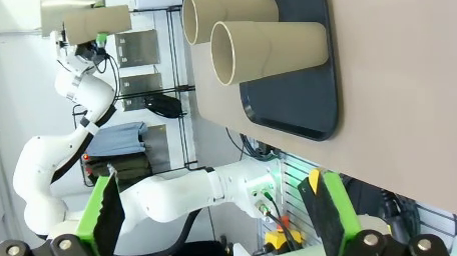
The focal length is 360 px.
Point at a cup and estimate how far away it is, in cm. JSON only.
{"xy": [202, 11], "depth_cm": 57.0}
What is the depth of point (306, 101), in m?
0.589
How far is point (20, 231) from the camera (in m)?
3.842
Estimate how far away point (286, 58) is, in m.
0.478
